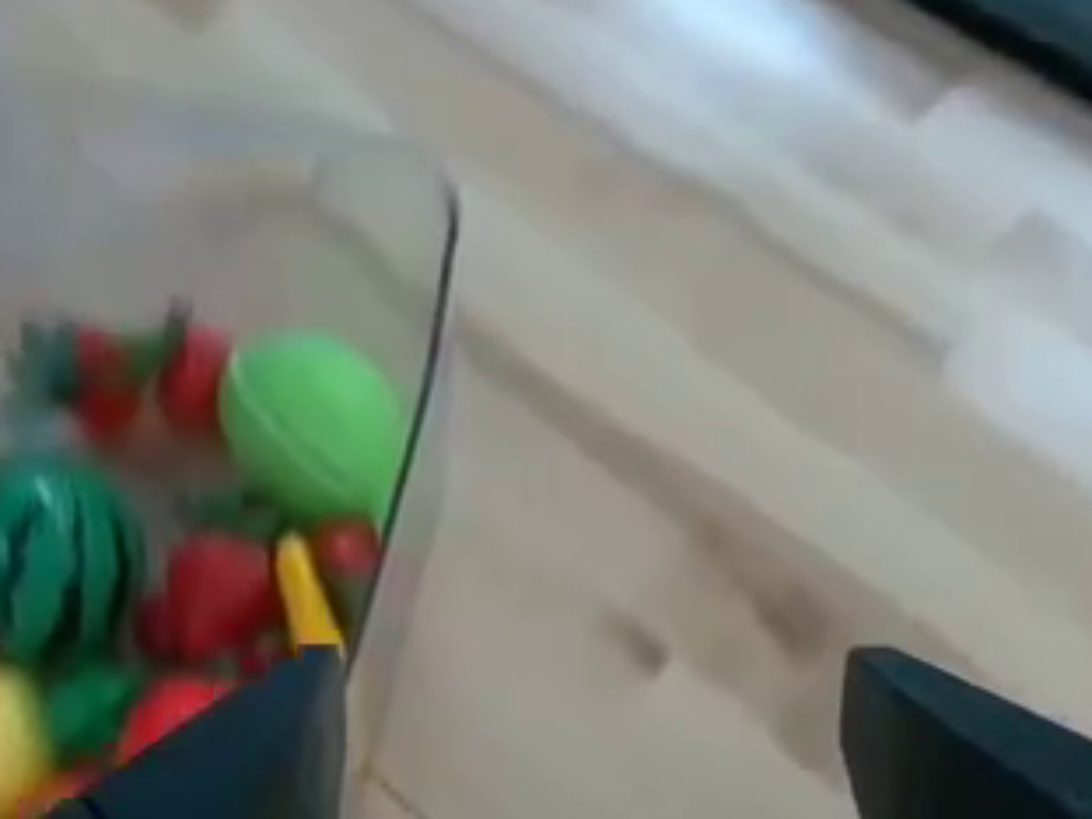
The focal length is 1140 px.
### Checking: how far is the lime-green fruit at (x=306, y=397) from the watermelon at (x=26, y=544), in centimeters?
8.6

### Would the lime-green fruit at (x=306, y=397) make it through a 3.6 cm-wide passage?
no

